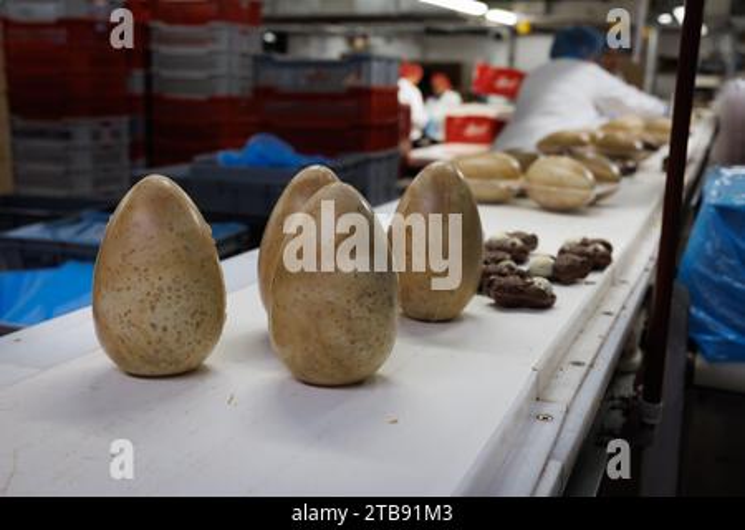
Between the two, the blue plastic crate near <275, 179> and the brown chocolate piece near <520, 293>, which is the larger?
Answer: Regardless of how they appear in the image, the bigger of the blue plastic crate near <275, 179> and the brown chocolate piece near <520, 293> is the blue plastic crate.
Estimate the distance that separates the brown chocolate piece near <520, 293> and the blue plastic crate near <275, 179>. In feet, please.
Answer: Straight-line distance, the brown chocolate piece near <520, 293> to the blue plastic crate near <275, 179>: 4.1 feet.
